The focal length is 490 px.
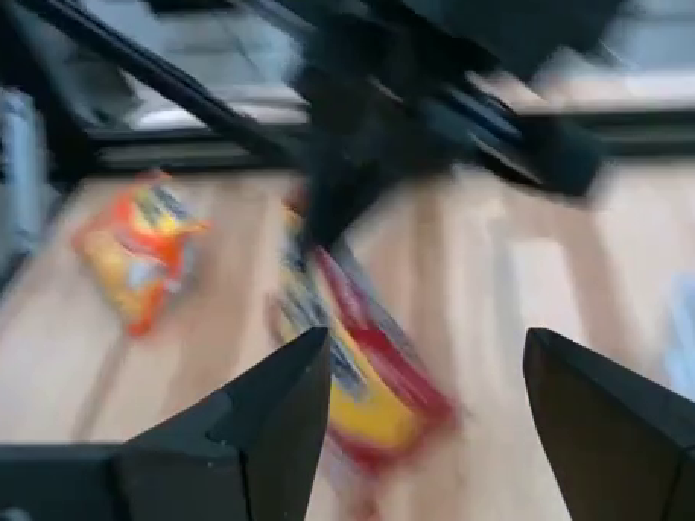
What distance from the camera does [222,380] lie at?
0.372 m

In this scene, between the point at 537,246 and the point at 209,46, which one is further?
the point at 209,46

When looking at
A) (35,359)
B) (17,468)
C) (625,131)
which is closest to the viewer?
(17,468)

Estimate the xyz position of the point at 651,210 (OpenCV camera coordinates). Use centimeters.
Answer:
(27.8, -4.6, 42.6)

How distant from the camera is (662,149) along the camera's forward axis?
0.469 m

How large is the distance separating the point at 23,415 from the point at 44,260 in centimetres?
16.5

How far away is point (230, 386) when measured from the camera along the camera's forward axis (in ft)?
0.253

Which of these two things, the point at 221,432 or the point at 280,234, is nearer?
the point at 221,432

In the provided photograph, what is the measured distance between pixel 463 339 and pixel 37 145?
45.0 centimetres

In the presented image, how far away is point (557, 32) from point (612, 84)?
519 mm

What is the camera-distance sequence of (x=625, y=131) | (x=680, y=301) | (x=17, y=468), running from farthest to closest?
(x=625, y=131), (x=680, y=301), (x=17, y=468)

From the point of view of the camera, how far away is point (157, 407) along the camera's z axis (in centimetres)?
36.4

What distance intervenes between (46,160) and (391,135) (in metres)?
0.493

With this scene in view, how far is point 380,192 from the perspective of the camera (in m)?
0.191

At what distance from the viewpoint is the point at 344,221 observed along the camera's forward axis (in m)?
0.198

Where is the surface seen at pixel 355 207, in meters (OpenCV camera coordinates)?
(0.003, -0.021, 0.196)

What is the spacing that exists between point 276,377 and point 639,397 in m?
0.055

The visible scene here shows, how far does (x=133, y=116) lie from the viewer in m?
0.617

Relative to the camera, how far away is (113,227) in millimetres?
440

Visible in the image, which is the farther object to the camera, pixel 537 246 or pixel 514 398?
pixel 537 246

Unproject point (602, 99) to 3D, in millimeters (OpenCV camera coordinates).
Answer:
(293, -185, 540)

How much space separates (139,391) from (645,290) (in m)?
0.398

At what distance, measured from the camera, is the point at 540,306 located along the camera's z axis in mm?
376
